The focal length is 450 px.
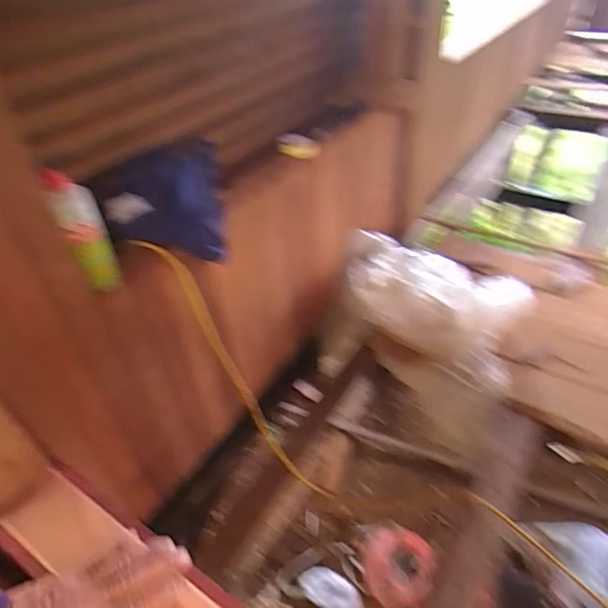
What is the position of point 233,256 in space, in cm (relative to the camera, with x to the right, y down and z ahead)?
(-17.8, -11.9, 112.1)

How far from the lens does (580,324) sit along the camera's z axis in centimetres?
146.6

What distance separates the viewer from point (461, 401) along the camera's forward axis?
1338 mm

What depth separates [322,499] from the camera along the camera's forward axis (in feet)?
6.601

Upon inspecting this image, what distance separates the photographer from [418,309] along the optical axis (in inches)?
52.67

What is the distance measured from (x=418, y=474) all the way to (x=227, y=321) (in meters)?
1.263

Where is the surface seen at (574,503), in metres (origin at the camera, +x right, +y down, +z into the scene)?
(1.154, 0.851, 1.924)

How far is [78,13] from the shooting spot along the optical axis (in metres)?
0.831

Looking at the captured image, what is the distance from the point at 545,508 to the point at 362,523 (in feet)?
2.602

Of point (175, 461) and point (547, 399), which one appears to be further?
point (547, 399)

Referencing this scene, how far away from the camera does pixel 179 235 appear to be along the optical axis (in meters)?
0.893

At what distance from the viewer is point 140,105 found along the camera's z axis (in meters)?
0.973

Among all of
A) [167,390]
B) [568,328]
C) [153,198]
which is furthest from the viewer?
[568,328]

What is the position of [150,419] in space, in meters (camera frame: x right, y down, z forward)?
(-0.348, 0.262, 1.019)

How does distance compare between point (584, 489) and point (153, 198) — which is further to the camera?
point (584, 489)

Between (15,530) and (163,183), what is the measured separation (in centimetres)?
65.9

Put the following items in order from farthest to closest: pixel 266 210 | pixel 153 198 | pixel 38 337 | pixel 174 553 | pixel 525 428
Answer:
pixel 525 428 → pixel 266 210 → pixel 153 198 → pixel 38 337 → pixel 174 553

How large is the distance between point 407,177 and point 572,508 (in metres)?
1.551

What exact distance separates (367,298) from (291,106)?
23.77 inches

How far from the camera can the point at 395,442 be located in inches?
84.28

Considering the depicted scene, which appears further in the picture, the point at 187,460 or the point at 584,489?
the point at 584,489

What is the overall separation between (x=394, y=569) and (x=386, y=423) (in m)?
0.689

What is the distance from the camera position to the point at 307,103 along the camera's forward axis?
1.269m
